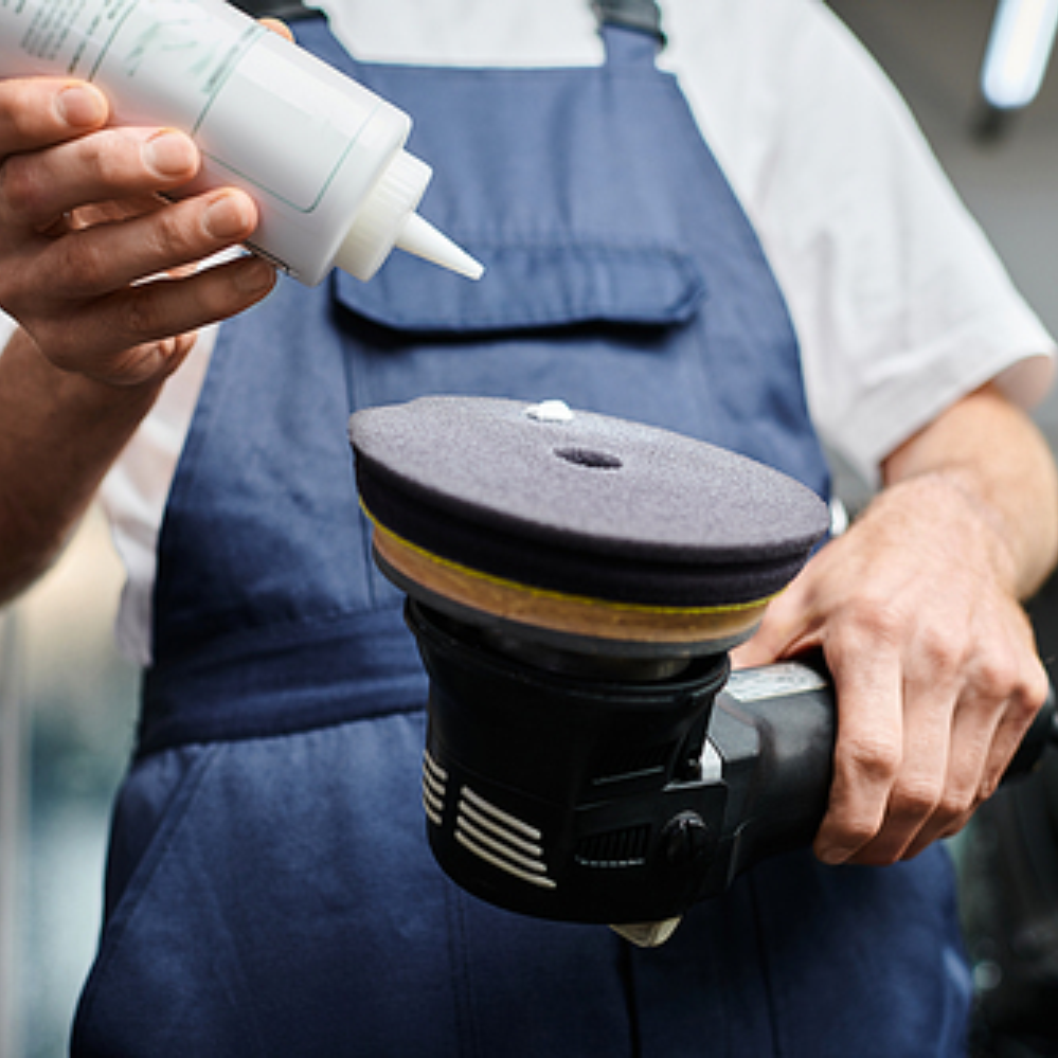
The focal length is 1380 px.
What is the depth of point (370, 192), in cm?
48.0
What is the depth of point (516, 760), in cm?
46.6
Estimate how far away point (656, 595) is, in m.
0.416
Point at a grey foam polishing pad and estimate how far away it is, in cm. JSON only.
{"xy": [579, 500], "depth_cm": 41.5}
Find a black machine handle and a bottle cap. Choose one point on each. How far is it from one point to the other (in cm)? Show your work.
Black machine handle: at (792, 757), depth ≈ 53.7 cm
Bottle cap: at (398, 227), depth ≈ 49.4 cm
Gap across the image ≈ 24.7 cm
Depth gap = 53.7 - 49.4 = 4.3 cm
Straight-line distance = √(gap across the image² + depth gap²) = √(24.7² + 4.3²) = 25.1 cm
